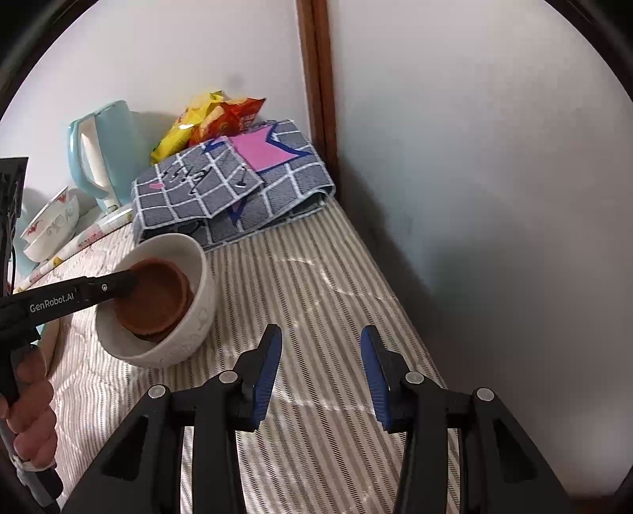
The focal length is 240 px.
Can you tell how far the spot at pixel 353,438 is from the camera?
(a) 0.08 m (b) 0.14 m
b
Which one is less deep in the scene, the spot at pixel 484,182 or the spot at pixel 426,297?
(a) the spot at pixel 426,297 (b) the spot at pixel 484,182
b
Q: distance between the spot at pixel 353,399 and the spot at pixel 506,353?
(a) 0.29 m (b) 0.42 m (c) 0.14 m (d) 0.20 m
d
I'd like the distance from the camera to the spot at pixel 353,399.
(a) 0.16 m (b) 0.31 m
a
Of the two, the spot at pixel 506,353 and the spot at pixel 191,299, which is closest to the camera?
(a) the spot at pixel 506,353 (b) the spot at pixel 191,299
b
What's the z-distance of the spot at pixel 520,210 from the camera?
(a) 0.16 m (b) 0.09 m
a
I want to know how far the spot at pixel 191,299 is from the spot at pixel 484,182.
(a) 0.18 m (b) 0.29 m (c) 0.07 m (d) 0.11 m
b
